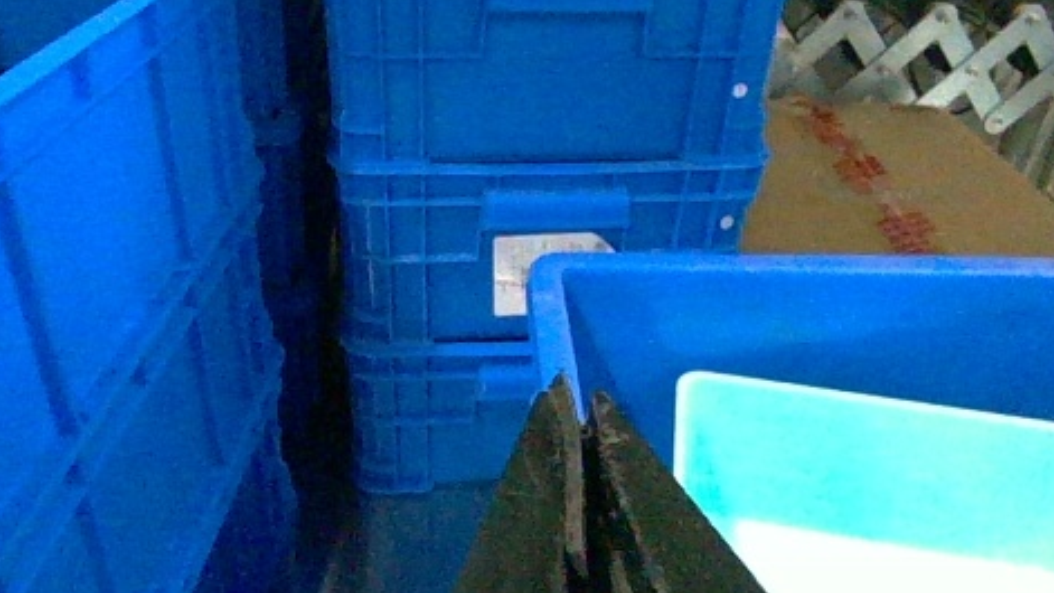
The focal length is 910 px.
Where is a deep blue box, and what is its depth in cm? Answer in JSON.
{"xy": [482, 48], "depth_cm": 59.7}
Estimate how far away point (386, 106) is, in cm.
61.0
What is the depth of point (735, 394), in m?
0.505
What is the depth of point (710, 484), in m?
0.541
